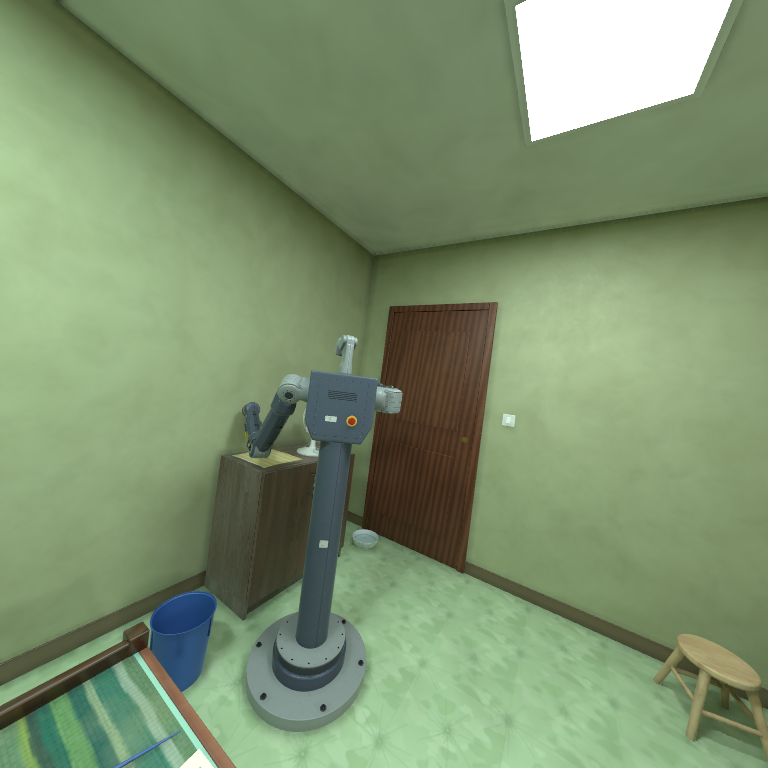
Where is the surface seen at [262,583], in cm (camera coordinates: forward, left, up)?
(162.4, 67.3, -110.5)

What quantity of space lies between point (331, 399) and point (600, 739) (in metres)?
1.81

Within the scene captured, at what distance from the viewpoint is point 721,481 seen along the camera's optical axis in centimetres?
158.0

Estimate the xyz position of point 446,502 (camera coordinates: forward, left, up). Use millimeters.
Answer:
(2322, -495, -938)

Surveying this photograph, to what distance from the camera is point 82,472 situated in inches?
50.23

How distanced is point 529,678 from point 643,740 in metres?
0.43

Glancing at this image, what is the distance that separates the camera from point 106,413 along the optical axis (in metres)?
1.32

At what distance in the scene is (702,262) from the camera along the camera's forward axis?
5.500 feet

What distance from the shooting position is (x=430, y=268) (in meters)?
2.57

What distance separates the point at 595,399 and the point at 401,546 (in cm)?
186.9

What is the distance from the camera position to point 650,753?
118.9 centimetres

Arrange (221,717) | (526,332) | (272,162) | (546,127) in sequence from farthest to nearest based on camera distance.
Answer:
(526,332), (272,162), (546,127), (221,717)

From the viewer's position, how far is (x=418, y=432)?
8.199 feet

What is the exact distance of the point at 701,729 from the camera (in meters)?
1.31

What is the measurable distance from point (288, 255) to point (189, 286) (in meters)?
0.73

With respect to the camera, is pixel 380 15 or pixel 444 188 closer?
pixel 380 15

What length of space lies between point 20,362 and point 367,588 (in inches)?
81.79

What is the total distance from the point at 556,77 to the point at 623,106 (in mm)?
319

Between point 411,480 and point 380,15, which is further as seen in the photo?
point 411,480

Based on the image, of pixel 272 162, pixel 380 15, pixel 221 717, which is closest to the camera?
pixel 380 15

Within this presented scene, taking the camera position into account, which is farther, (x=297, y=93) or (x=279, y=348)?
(x=279, y=348)

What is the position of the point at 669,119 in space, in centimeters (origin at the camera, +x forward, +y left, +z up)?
(122.9, -119.6, 110.8)

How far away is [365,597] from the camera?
6.075 feet
